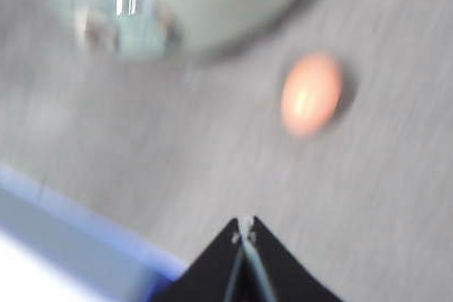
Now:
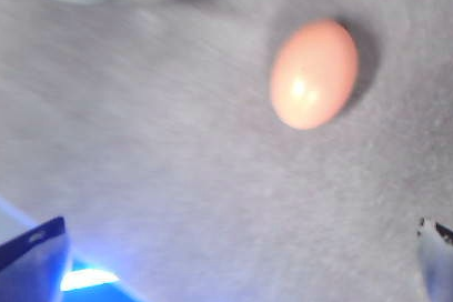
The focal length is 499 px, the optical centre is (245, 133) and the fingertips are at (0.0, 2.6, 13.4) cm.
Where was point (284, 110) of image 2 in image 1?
[292, 117]
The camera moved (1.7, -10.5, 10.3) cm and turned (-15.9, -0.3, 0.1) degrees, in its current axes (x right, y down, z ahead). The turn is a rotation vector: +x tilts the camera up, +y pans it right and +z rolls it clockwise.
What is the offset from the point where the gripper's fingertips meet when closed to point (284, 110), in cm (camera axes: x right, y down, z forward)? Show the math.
In image 1: (292, 117)
Lens distortion: small
With the camera's turn undone = (292, 117) rotated by (15.9, 0.3, -0.1) degrees = (297, -27)
Shift in y = -27 - 110 = -137 px
Pixels from centre = -27 - 133 = -160 px
Depth = (focal length × move down - pixels from centre × move ahead) / shift = (499 × (-10.5) - (-160) × 10.3) / (-137) = (-5239.5 - (-1648)) / (-137) = -3591.5 / (-137) = 26.2 cm
Right of the camera = (x - centre x) × depth / focal length = (284 - 245) × 26.2 / 499 = 2.0 cm
Down from the camera = (y - centre y) × depth / focal length = (110 - 133) × 26.2 / 499 = -1.2 cm
From the fingertips = (right, down, depth) - fingertips = (2.0, -1.2, 26.2) - (0.0, 2.6, 13.4) = (2.0, -3.8, 12.8) cm
If I closed now, would that point be between the fingertips? no
